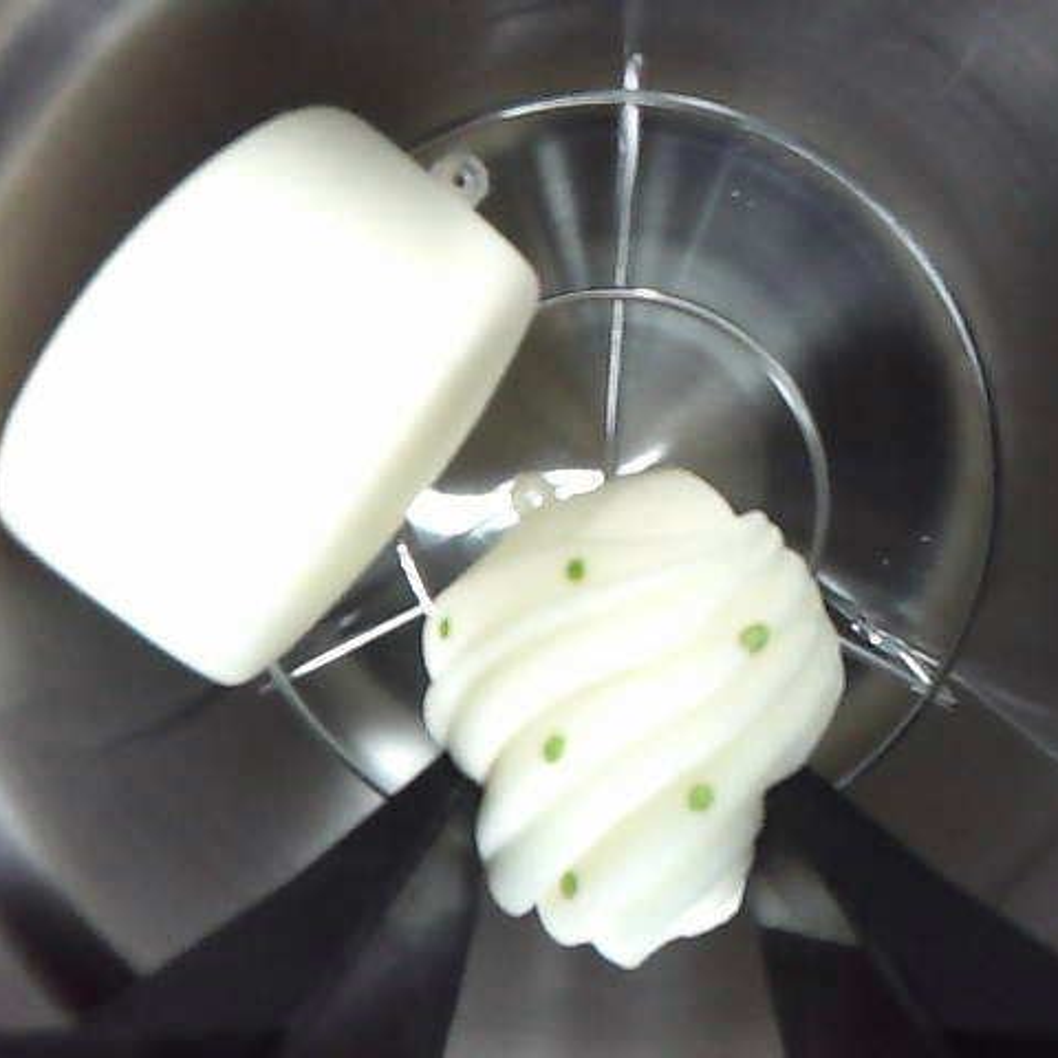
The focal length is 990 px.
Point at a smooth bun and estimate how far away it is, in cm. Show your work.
Position in the image: (261, 386)
Opposite edges: (95, 601), (423, 169)
Apparent span = √((423 − 95)² + (601 − 169)²) = 542 px
True span ≈ 5.7 cm
Depth = focal length × true span ÷ apparent span = 990 × 5.7 ÷ 542 = 10.4 cm
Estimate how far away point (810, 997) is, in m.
0.09
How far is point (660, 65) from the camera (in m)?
0.13
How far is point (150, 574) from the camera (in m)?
0.10
